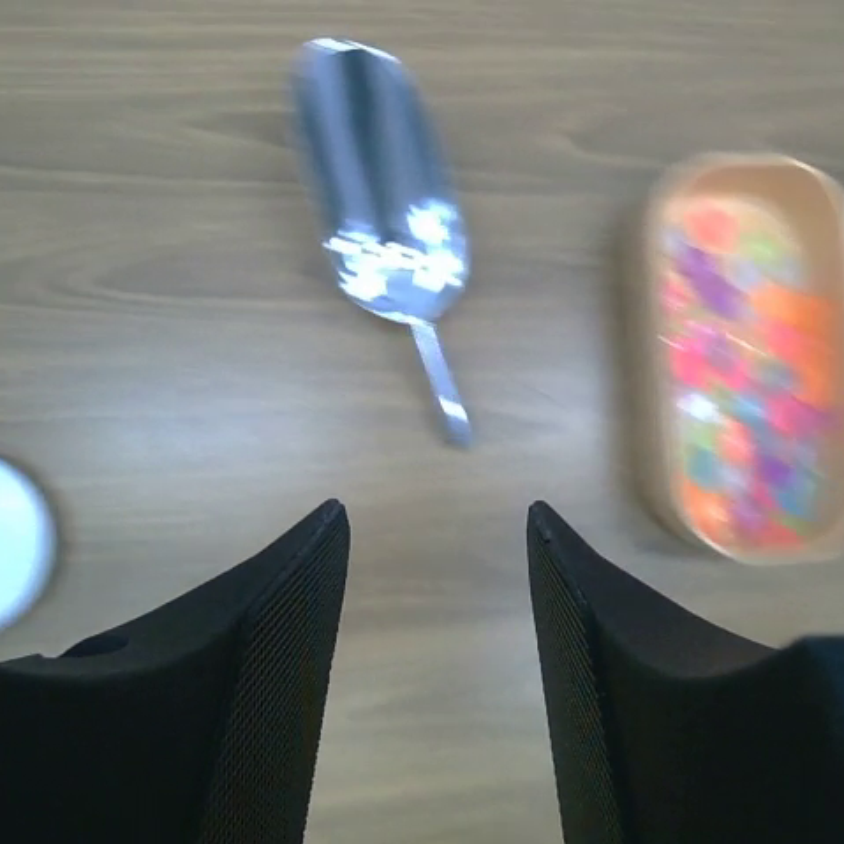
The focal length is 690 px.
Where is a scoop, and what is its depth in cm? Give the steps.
Pixel: (393, 229)
Opposite edges: (344, 41), (437, 405)
Apparent size = √((437 − 344)² + (405 − 41)²) = 376 px
Actual size ≈ 16.4 cm
Distance from the camera = focal length × actual size / apparent size = 690 × 16.4 / 376 = 30.1 cm
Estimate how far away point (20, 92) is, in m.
0.323
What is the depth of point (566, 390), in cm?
35.3
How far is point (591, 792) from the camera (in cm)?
7.9
